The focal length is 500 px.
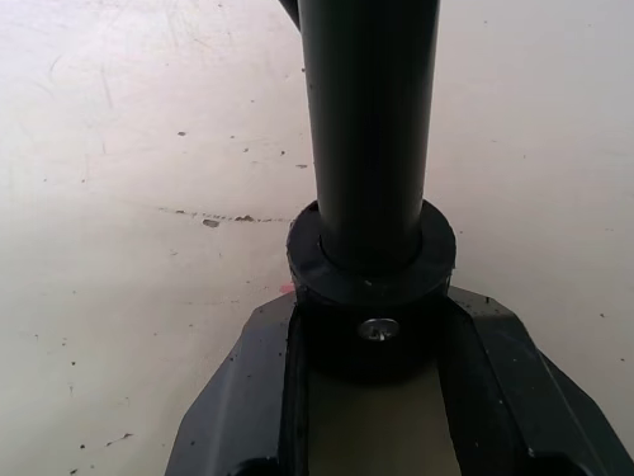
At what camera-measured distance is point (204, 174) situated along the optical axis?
0.137m

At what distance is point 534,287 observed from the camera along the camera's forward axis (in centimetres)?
11.0

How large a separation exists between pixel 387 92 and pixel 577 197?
0.297ft

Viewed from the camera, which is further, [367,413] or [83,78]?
[83,78]

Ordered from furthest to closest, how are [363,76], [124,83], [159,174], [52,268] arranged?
[124,83], [159,174], [52,268], [363,76]

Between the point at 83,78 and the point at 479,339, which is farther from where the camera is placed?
the point at 83,78

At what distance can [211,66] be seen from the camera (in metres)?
0.178

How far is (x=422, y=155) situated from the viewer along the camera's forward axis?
71mm

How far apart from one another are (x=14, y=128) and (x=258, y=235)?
0.305 feet

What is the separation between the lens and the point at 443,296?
3.20 inches

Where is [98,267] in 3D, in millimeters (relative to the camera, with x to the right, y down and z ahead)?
(-51, 7, 116)

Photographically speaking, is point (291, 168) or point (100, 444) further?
point (291, 168)

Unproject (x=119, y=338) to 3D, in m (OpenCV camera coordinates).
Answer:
(-0.041, 0.021, 0.103)

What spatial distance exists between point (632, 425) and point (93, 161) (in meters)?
0.144

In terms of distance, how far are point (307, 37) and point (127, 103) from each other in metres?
0.119

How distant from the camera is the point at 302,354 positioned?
0.081 metres

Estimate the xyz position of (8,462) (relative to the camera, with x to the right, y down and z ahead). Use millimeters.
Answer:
(-55, 40, 87)

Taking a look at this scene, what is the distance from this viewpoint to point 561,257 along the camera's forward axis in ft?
0.381

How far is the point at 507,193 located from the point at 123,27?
162 mm

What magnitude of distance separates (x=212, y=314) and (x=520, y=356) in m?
0.063

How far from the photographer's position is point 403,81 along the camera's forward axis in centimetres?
6.2

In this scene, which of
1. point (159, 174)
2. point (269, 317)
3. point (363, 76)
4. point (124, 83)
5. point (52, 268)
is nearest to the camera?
point (363, 76)

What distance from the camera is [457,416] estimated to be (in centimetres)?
7.6
